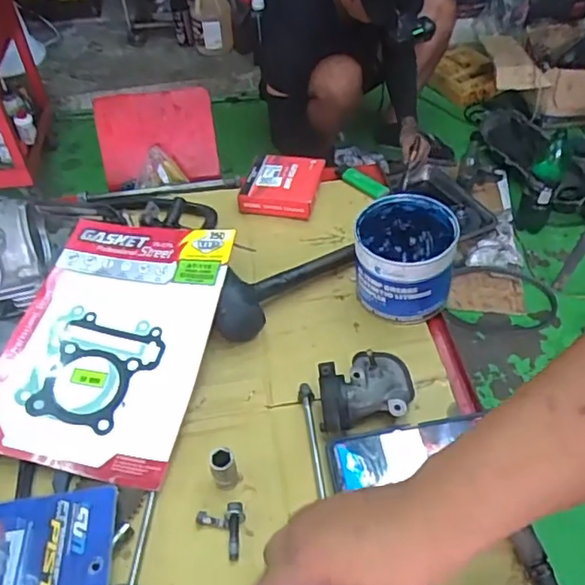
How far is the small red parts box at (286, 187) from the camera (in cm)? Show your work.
Edge pixels: (240, 188), (318, 188)
Actual size ≈ 10.1 cm
Size in pixels = 318 - 240 = 78 px
Focal length ≈ 590 px
Distance from the camera = focal length * actual size / size in pixels = 590 * 10.1 / 78 = 76.4 cm
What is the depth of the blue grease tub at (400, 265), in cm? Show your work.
Edge pixels: (407, 192), (407, 322)
Actual size ≈ 13.6 cm
Size in pixels = 322 - 192 = 130 px
Distance from the camera = focal length * actual size / size in pixels = 590 * 13.6 / 130 = 61.7 cm
